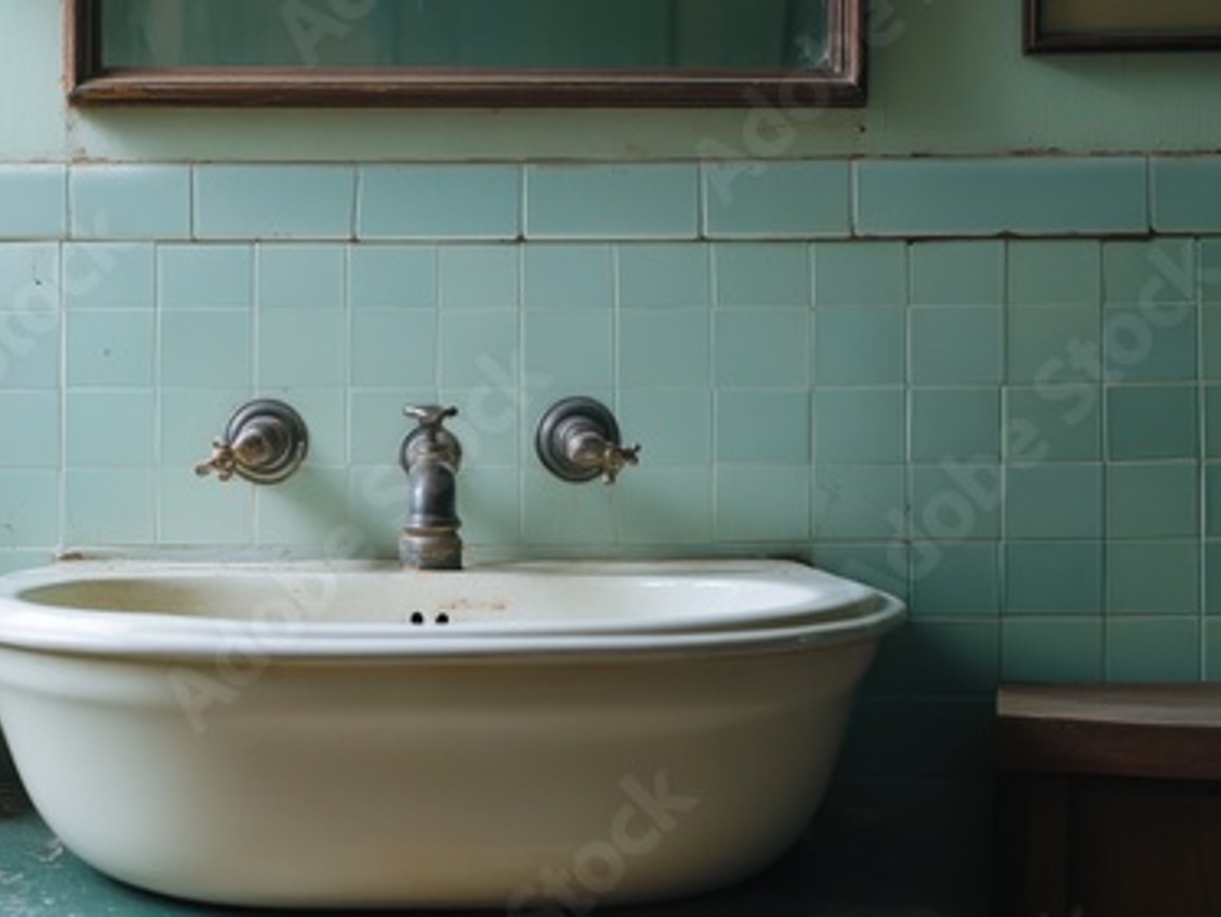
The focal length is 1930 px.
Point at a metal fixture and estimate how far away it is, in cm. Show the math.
Location: (430, 492)
Endpoints: (430, 404), (430, 568)
Size in the image = 568 − 404 = 164 px
Actual size ≈ 11.8 cm
Depth = focal length × actual size ÷ size in the image = 1930 × 11.8 ÷ 164 = 138.9 cm
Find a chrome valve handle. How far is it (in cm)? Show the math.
Location: (260, 443)
Endpoints: (198, 473), (302, 424)
Size in the image = √((302 − 198)² + (473 − 424)²) = 115 px
Actual size ≈ 8.6 cm
Depth = focal length × actual size ÷ size in the image = 1930 × 8.6 ÷ 115 = 144.3 cm
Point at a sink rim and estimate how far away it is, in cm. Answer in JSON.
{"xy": [404, 636], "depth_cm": 110.5}
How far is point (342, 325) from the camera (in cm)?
147.3
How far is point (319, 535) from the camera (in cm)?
147.0
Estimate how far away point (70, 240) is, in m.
1.471
